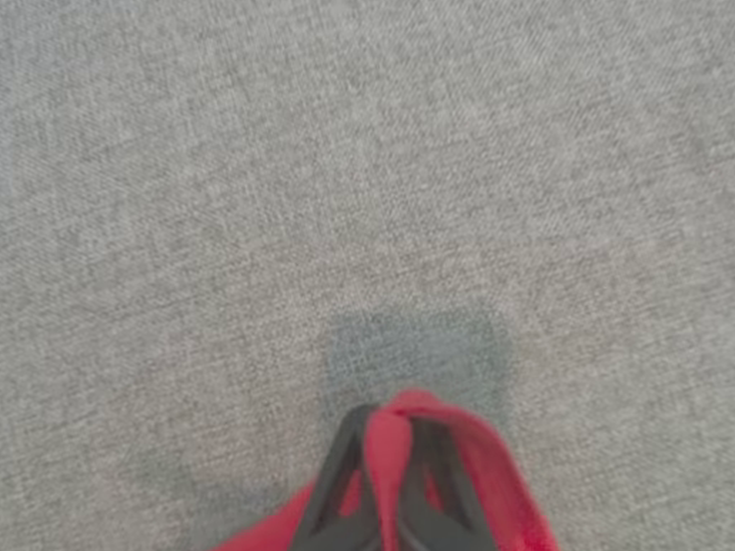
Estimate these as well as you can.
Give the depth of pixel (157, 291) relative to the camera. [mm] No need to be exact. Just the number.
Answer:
132
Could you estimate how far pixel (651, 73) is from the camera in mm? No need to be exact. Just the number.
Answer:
134
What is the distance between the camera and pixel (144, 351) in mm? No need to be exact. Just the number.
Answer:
129
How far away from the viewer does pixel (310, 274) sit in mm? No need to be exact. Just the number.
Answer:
130
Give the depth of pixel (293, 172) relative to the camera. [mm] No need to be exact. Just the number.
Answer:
135
